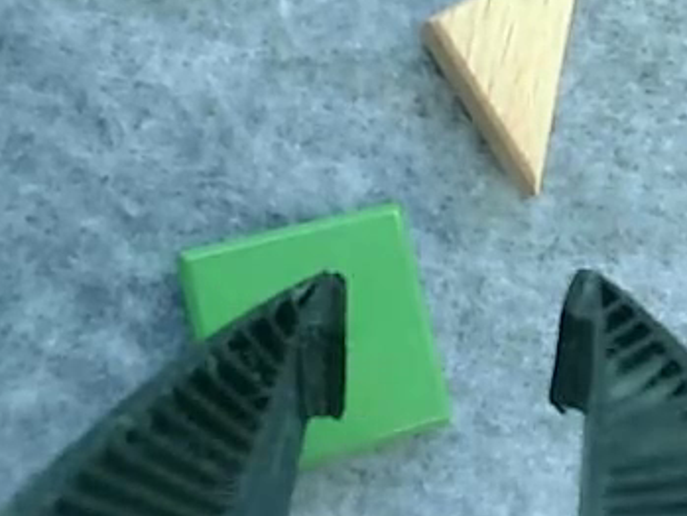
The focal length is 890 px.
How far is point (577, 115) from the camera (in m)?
0.161
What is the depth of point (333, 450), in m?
0.132
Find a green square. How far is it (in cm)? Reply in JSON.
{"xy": [398, 392], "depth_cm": 13.6}
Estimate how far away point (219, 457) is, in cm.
9.2
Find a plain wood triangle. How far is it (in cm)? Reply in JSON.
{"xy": [499, 44], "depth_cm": 14.9}
